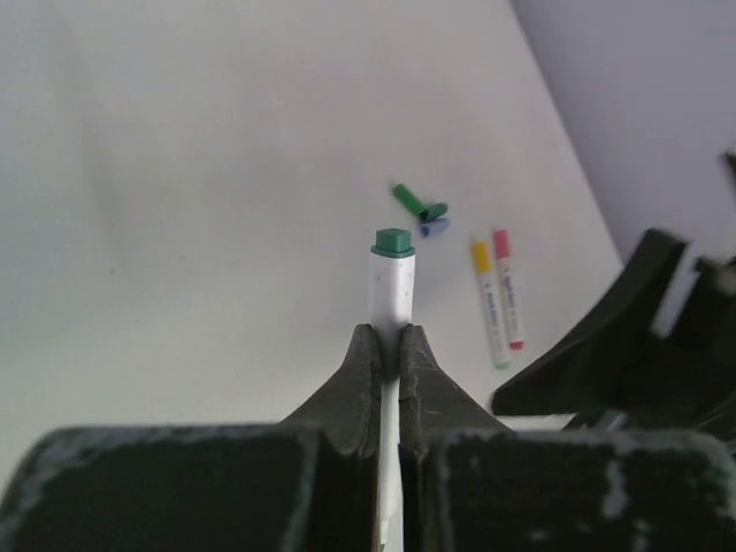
What distance separates the white pen near (x=393, y=282) from the camera? Measure in cm. Digits only.
Answer:
12.7
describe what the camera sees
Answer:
A dark two-fingered gripper holds a white marker with a green end above a pale surface, with two more markers, some small green and blue caps and a dark object at the right.
What's the camera's distance to the blue cap near (x=435, y=228)? Measure in cm. Digits only.
Answer:
43.8
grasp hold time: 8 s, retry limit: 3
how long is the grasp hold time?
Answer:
The grasp hold time is 8 s.
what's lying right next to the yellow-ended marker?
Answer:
a marker with a pink end
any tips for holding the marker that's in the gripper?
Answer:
grip gently around the barrel, keep it upright
Who's farther from the camera here, point (x=235, y=284) or the green cap near (x=414, y=204)?
Answer:
green cap near (x=414, y=204)
